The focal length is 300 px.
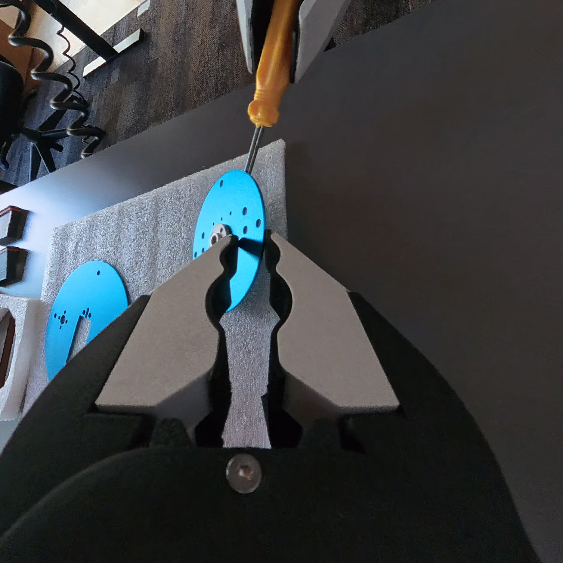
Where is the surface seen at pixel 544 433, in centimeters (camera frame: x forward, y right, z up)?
(11.7, 9.0, -5.2)

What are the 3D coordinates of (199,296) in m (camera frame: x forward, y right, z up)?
(0.093, -0.026, -0.004)

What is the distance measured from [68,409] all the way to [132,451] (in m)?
0.018

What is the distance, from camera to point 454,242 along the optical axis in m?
0.136

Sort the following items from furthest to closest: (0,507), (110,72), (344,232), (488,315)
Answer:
(110,72) > (344,232) > (488,315) > (0,507)

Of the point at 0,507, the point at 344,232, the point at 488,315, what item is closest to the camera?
the point at 0,507

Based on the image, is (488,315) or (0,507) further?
(488,315)

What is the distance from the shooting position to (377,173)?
15.4 cm

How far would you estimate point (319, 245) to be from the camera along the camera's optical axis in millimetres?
163

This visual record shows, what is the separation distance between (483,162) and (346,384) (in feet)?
0.398

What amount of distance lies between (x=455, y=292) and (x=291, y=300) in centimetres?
8.0

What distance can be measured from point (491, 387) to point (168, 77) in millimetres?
1785

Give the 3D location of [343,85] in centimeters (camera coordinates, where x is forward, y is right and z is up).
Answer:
(17.0, 3.4, 11.3)

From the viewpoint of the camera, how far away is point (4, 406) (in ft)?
0.868

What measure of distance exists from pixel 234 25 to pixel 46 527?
1.669m

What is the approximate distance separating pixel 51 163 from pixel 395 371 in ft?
6.931

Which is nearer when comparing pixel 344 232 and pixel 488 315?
pixel 488 315

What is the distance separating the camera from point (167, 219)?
0.217 metres

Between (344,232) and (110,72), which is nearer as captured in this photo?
(344,232)

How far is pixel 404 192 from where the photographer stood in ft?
0.484

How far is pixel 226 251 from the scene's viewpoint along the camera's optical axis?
0.384 feet

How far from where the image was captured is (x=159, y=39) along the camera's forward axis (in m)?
1.487

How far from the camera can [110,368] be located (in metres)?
0.070
